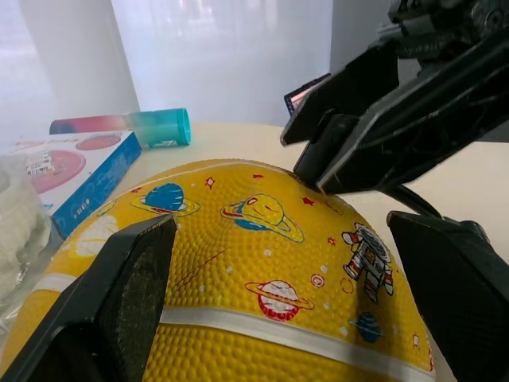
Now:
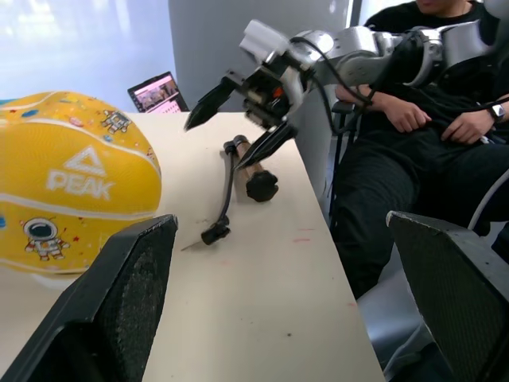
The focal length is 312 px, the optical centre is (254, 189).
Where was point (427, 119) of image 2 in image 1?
out of view
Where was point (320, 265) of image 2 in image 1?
out of view
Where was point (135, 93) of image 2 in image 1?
[291, 100]
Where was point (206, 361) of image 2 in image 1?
out of view
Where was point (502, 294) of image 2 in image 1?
on the gripper
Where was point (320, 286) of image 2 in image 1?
out of view
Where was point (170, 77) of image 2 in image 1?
hidden
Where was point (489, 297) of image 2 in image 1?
on the gripper
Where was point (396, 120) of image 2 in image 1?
out of view
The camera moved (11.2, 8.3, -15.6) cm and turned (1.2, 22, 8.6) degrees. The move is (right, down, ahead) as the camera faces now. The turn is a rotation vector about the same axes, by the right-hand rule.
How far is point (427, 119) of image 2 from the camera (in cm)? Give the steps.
In image 1: out of view, so can't triangulate
Depth ≈ 91.6 cm
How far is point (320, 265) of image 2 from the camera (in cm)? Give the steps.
In image 1: out of view, so can't triangulate
Depth ≈ 32.7 cm
